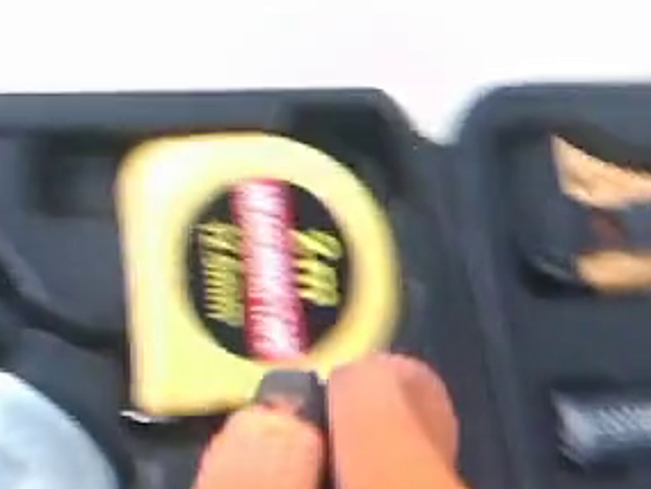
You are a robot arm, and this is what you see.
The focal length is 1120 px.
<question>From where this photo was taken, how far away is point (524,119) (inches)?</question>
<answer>About 11 inches</answer>
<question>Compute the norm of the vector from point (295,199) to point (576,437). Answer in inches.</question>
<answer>About 3 inches</answer>
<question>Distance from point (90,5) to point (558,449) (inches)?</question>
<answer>About 6 inches</answer>
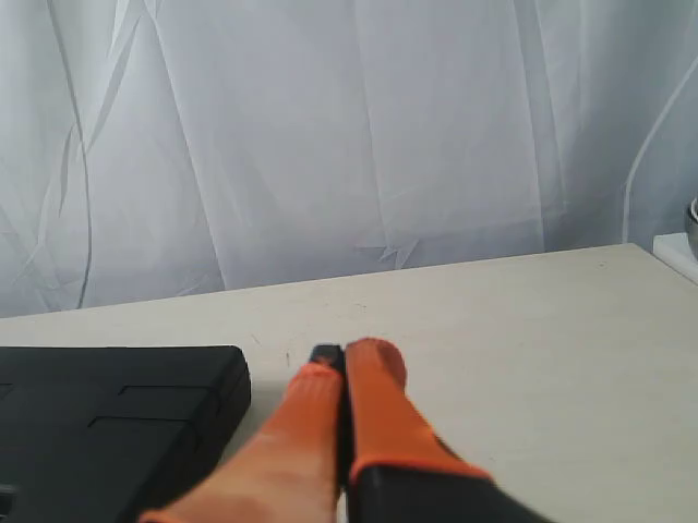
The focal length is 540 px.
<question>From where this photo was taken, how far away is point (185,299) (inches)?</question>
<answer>About 28 inches</answer>
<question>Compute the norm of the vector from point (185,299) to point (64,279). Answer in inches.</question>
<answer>About 8 inches</answer>
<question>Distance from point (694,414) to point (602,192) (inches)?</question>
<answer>About 16 inches</answer>
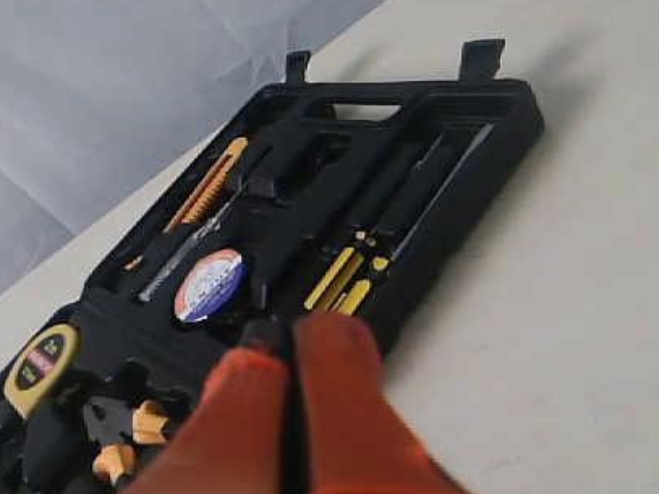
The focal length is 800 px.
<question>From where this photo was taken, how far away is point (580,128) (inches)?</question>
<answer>About 16 inches</answer>
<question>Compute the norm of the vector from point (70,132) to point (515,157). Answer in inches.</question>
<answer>About 18 inches</answer>
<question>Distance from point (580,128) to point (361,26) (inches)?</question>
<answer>About 12 inches</answer>
